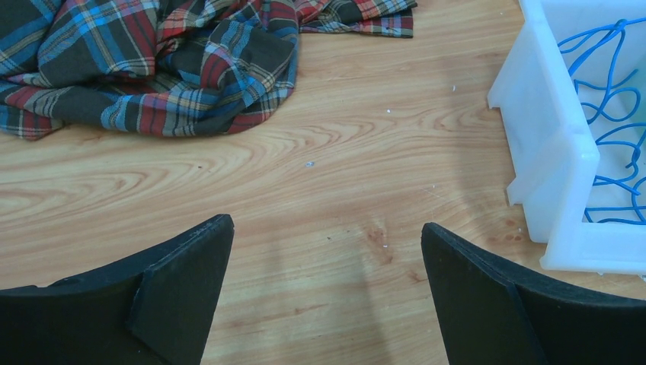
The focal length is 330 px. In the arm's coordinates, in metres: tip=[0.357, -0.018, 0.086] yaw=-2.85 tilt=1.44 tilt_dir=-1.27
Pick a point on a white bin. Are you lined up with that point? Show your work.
White bin: at (557, 157)
Going straight down, the gripper lands at: (335, 276)
Offset right in the image ~ 0.122 m
Offset up in the image ~ 0.044 m
Image right, in the arm's axes = (cos(yaw), sin(yaw)) = (cos(-2.85), sin(-2.85)) = (-0.958, -0.287)
Image up, in the arm's axes = (-sin(yaw), cos(yaw)) = (0.287, -0.958)
Move = offset right * image right + offset up * image up = 0.122 * (-0.958, -0.287) + 0.044 * (0.287, -0.958) = (-0.104, -0.077) m
New position = tip + move = (0.357, -0.018) + (-0.104, -0.077) = (0.253, -0.095) m
Length of the move = sqrt((-0.104)**2 + (-0.077)**2) = 0.129 m
Lined up (within 0.02 m)? 0.129 >= 0.02, so no
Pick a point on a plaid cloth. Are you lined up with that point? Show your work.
Plaid cloth: at (160, 68)
Going straight down, the gripper lands at: (335, 276)
Offset right in the image ~ -0.156 m
Offset up in the image ~ 0.176 m
Image right, in the arm's axes = (cos(yaw), sin(yaw)) = (cos(-2.85), sin(-2.85)) = (-0.958, -0.287)
Image up, in the arm's axes = (-sin(yaw), cos(yaw)) = (0.287, -0.958)
Move = offset right * image right + offset up * image up = -0.156 * (-0.958, -0.287) + 0.176 * (0.287, -0.958) = (0.200, -0.124) m
New position = tip + move = (0.357, -0.018) + (0.200, -0.124) = (0.557, -0.142) m
Length of the move = sqrt(0.200**2 + (-0.124)**2) = 0.235 m
Lined up (within 0.02 m)? 0.235 >= 0.02, so no
